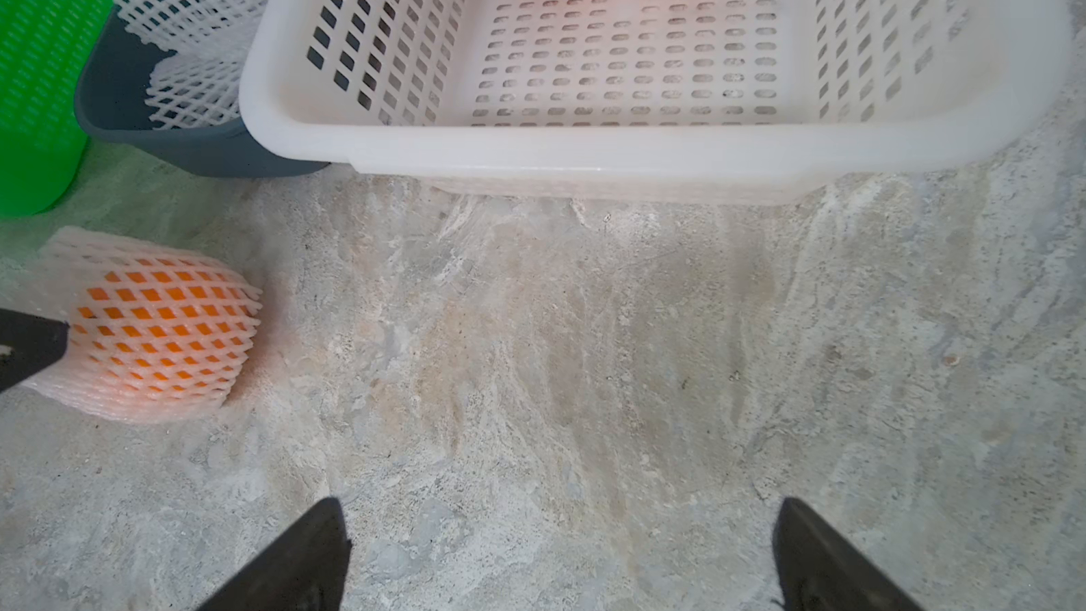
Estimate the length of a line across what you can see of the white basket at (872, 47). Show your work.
Real span ~ 26.8 cm
Opposite edges: (265, 11), (1067, 11)
Span in the image = 1067 - 265 = 802 px
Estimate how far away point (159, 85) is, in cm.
28.0
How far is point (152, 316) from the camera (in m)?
0.223
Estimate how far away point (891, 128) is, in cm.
12.5
